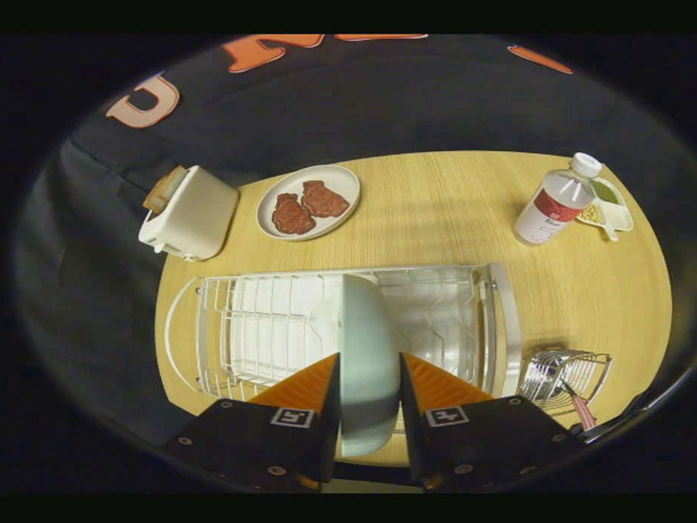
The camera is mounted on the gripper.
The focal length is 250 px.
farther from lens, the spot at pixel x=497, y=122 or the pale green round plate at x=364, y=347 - the spot at pixel x=497, y=122
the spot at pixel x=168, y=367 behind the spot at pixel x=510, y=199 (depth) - 5.5 inches
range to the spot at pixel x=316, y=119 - 16.4 inches
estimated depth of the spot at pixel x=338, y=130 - 17.5 inches
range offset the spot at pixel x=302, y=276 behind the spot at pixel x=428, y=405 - 11.3 inches
